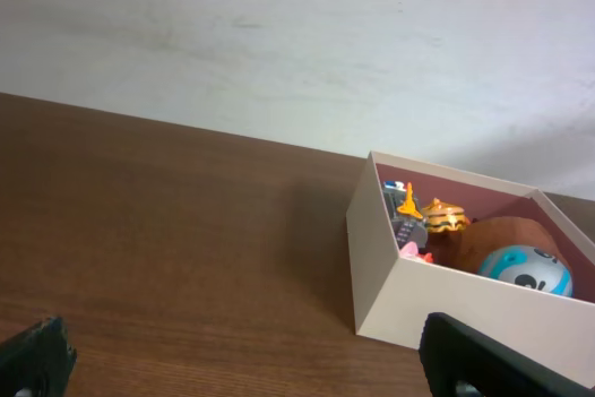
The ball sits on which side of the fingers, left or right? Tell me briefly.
It's right for the ball.
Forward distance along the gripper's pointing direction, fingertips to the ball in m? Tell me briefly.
0.159 m along the approach axis.
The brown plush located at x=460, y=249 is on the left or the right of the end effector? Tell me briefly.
For the brown plush, it's right.
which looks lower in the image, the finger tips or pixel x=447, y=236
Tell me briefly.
The finger tips are lower in the image.
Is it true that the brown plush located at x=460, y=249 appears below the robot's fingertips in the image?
No.
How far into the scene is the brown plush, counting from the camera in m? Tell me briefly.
I'd estimate 0.362 m.
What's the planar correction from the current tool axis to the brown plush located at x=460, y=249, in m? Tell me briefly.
Go 0.209 m right and 0.127 m down.
